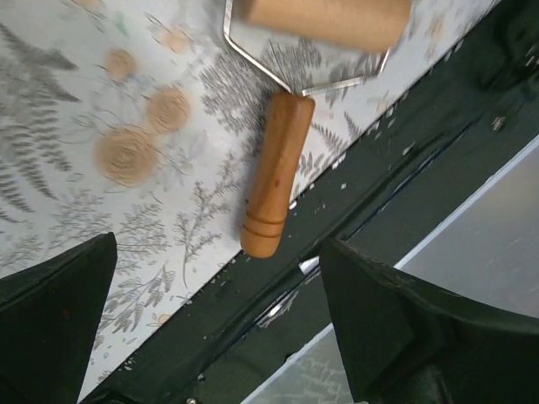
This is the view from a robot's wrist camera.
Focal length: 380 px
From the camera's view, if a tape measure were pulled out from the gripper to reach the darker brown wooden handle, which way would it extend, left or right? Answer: right
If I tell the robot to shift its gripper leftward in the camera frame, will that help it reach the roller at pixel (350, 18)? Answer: no
